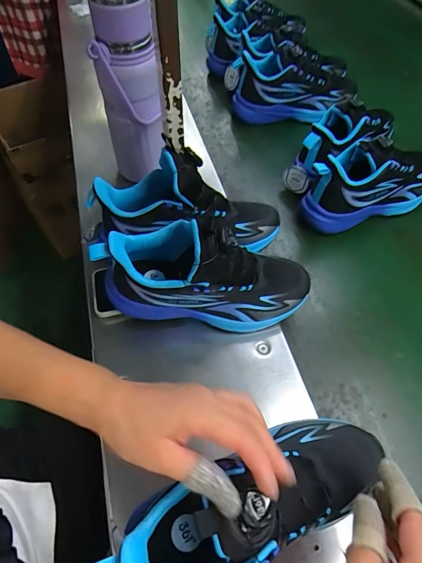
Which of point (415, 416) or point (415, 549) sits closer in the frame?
point (415, 549)

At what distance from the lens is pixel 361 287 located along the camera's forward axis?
0.526 m

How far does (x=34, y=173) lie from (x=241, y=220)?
0.824 m

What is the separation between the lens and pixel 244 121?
0.755m

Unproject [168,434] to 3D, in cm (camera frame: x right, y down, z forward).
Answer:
(-3.0, 10.5, 24.1)

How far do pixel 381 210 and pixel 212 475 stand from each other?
490 millimetres

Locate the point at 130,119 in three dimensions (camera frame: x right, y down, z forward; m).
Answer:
(-0.111, -0.225, 0.492)

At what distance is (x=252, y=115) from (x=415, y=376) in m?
0.570

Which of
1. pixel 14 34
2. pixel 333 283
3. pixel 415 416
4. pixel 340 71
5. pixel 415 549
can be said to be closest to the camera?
pixel 415 549

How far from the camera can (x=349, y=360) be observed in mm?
459

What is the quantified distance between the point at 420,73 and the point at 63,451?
1.049 metres

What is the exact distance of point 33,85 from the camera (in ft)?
3.741

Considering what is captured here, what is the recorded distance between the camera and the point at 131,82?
0.463 m

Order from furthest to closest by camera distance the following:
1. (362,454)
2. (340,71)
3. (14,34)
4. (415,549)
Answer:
(14,34)
(340,71)
(362,454)
(415,549)

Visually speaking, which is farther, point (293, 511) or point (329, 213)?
point (329, 213)

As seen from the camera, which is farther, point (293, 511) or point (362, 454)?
point (362, 454)

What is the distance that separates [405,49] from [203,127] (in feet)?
1.853

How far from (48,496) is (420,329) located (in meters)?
0.500

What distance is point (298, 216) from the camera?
601 millimetres

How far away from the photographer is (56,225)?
1.232 metres

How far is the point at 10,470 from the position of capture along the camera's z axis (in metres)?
0.364

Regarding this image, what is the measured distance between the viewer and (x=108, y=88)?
0.473m

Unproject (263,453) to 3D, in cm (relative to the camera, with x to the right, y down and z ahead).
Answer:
(3.7, 12.2, 24.9)
